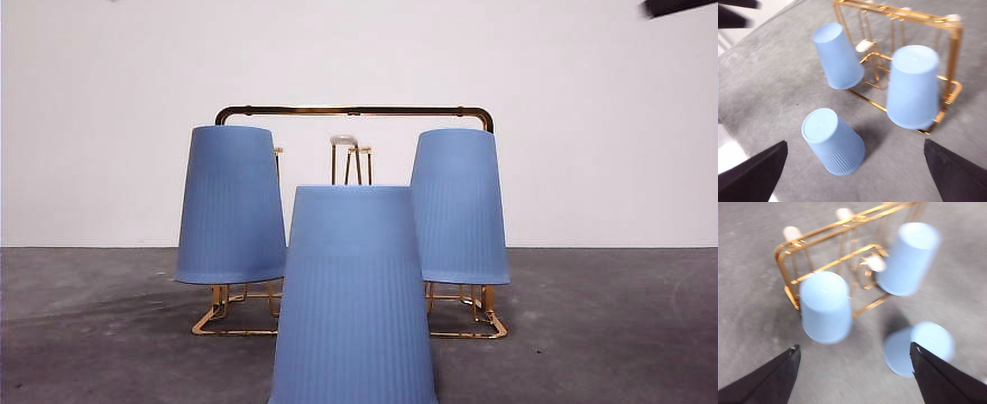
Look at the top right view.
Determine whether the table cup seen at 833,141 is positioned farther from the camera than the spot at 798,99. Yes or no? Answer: No.
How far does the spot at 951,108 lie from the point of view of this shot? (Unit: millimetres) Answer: 344 mm.
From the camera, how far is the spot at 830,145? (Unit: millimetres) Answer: 260 mm.
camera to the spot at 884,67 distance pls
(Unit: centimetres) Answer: 44.7 cm.
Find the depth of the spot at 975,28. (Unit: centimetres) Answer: 44.1 cm.
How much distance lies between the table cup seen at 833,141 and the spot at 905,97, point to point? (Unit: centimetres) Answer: 11.5 cm.
